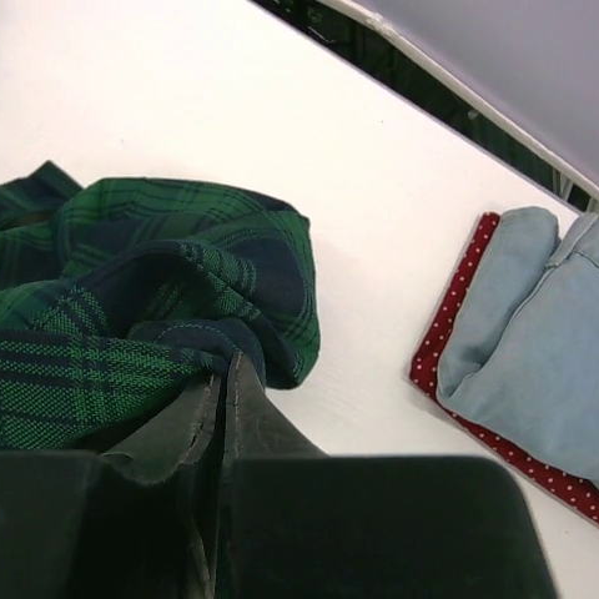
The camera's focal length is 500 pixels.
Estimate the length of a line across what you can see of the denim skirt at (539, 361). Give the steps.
Actual span ≈ 21.3 cm
Edges: (539, 207), (539, 461)
Span in pixels = 461 - 207 = 254 px
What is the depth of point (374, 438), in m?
0.397
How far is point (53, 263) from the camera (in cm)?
35.0
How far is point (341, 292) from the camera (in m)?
0.426
